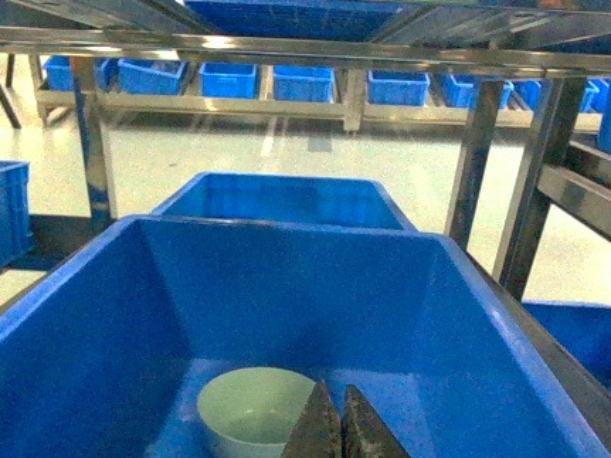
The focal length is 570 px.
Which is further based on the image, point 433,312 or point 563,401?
point 433,312

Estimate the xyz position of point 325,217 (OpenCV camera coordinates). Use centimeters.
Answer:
(3.5, -1.9, 102.3)

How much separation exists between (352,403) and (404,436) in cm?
49.0

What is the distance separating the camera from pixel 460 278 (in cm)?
51.3

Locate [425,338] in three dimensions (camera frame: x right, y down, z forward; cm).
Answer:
(12.7, 11.6, 59.6)

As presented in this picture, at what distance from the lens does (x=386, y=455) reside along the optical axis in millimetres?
77

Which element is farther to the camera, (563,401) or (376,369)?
(376,369)

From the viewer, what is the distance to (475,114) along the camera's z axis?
938 millimetres

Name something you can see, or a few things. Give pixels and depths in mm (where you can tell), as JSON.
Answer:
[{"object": "crate", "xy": [33, 387]}, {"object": "bowl", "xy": [251, 419], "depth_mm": 529}]

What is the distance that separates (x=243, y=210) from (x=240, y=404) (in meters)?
0.53

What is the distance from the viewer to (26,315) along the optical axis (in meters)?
0.36

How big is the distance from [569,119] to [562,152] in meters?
0.05

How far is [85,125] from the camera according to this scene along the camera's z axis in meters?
0.94

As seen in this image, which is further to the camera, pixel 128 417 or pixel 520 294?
pixel 520 294

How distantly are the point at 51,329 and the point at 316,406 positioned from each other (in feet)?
1.18

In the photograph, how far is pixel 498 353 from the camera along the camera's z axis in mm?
395

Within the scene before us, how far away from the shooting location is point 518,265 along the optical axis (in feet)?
3.26

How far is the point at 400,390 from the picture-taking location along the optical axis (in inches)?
24.13
